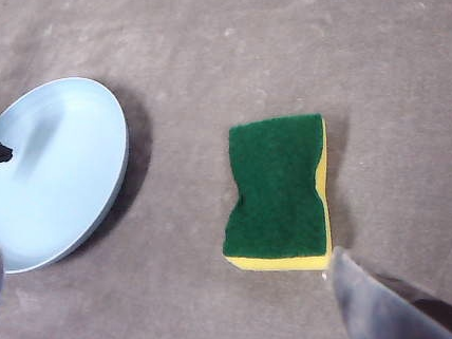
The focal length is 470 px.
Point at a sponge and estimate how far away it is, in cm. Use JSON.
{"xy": [278, 229], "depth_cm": 30.3}
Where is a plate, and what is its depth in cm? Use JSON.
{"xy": [33, 205], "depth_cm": 46.1}
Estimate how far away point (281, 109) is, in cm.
37.8
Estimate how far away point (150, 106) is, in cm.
44.9
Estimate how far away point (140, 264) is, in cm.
38.0
